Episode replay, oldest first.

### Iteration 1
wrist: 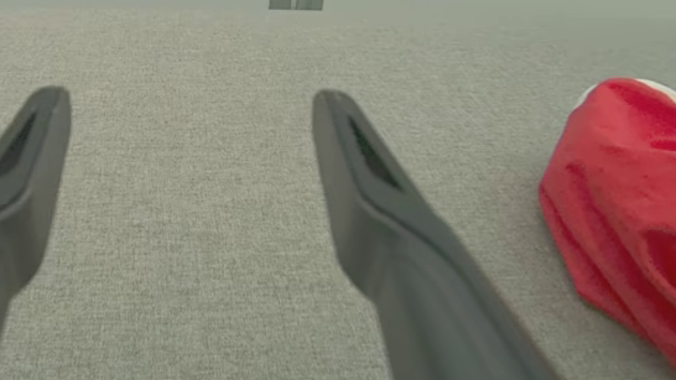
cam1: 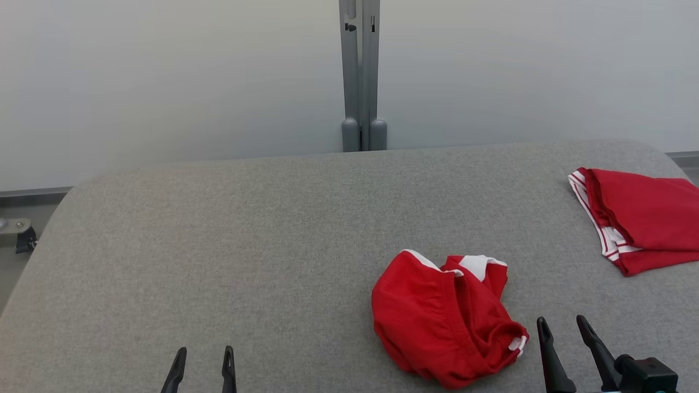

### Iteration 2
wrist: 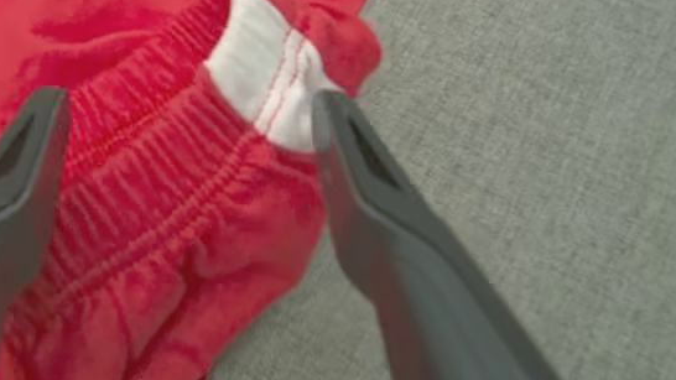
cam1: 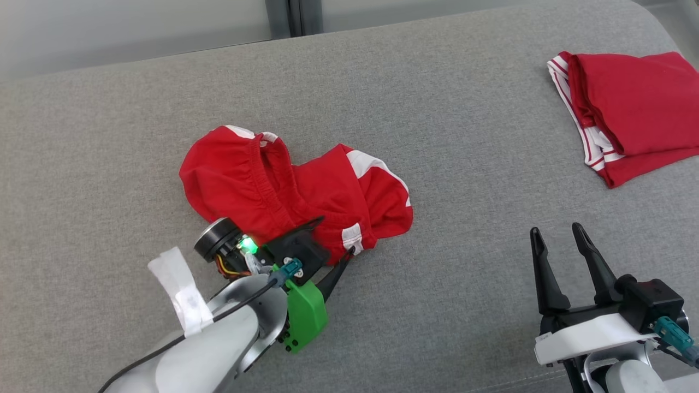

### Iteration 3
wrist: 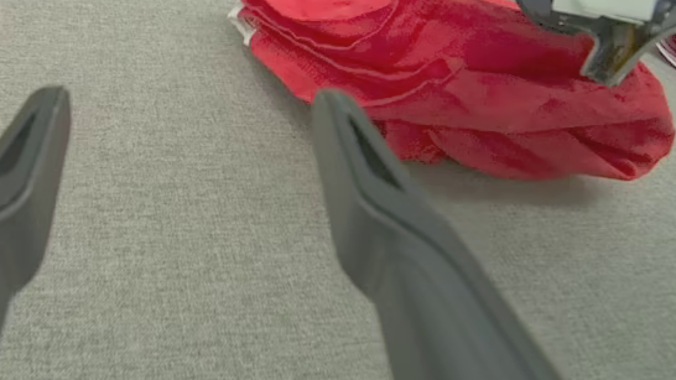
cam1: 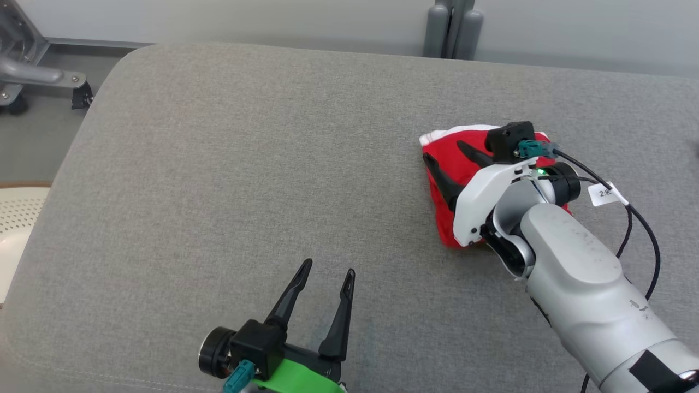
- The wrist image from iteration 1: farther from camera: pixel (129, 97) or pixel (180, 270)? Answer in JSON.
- {"answer": "pixel (129, 97)"}
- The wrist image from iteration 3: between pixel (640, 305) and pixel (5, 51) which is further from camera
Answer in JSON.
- {"answer": "pixel (640, 305)"}
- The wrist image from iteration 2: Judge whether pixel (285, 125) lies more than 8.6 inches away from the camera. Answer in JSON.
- {"answer": false}
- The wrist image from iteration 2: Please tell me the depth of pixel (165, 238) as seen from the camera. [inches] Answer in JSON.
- {"answer_in": 4.4}
